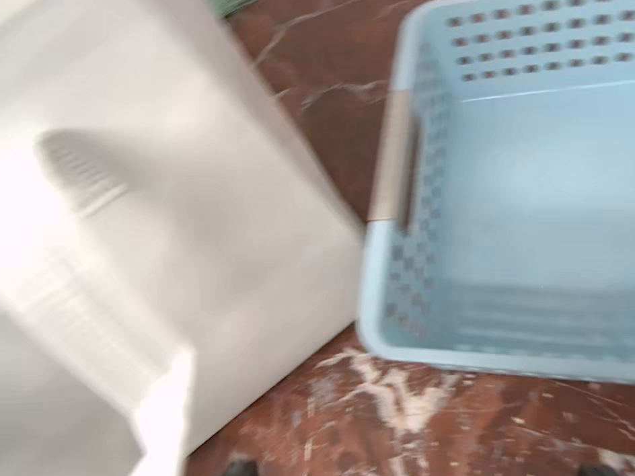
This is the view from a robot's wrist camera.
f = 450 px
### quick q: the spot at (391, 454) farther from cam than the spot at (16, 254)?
yes

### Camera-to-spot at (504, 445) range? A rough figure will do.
242 millimeters

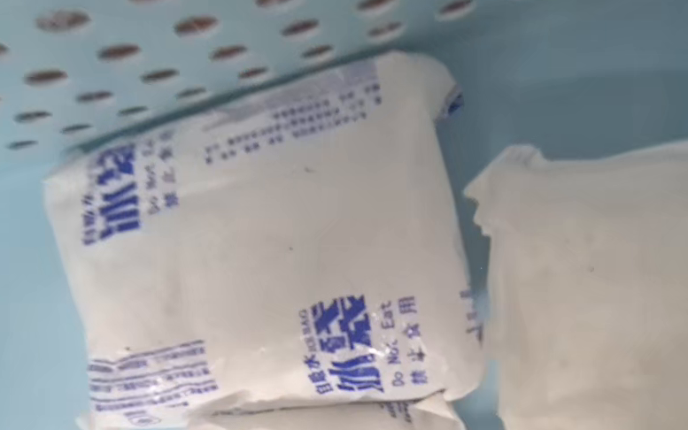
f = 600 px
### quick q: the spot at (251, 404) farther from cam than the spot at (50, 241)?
no

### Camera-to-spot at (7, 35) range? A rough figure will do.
94 millimeters

